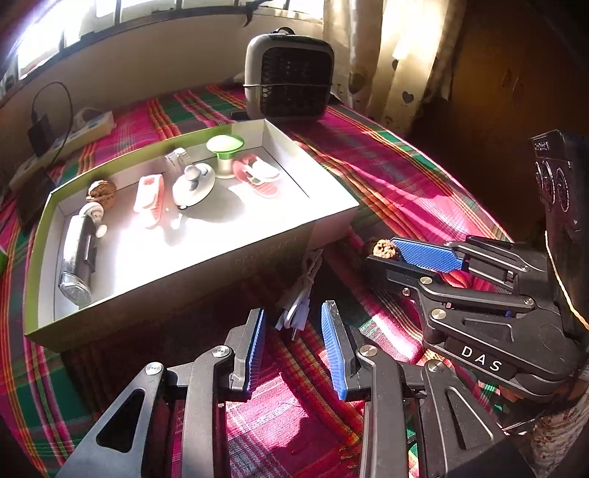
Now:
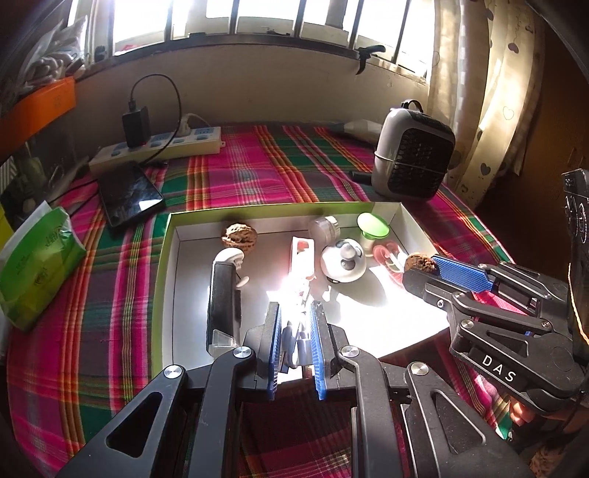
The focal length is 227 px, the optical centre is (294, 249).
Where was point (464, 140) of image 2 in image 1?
[364, 63]
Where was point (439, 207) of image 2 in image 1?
[335, 125]
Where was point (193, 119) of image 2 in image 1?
[88, 112]
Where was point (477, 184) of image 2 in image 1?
[401, 112]
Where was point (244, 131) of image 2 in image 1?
[136, 109]
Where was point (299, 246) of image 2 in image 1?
[145, 183]
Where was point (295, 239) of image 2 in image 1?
[142, 178]
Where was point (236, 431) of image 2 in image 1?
on the gripper
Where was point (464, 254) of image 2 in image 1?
[367, 161]
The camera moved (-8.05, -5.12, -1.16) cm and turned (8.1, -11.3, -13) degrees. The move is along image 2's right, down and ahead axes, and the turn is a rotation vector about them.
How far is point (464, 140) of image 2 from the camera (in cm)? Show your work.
Same point in image 1: (364, 63)
Lens distortion: too large to triangulate
Depth by eye ~ 35.0 cm
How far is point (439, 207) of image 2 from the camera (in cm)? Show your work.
Same point in image 1: (335, 125)
Lens distortion: too large to triangulate
Depth by eye ~ 32.2 cm
